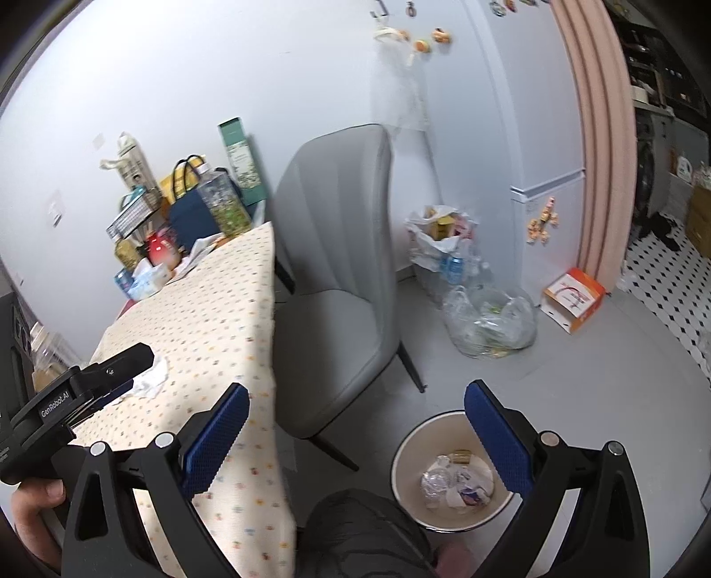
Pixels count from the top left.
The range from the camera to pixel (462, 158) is eighty-seven centimetres.
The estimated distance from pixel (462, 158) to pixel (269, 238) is seventy-seven centimetres.
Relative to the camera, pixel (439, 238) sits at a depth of one hundred thirteen centimetres.
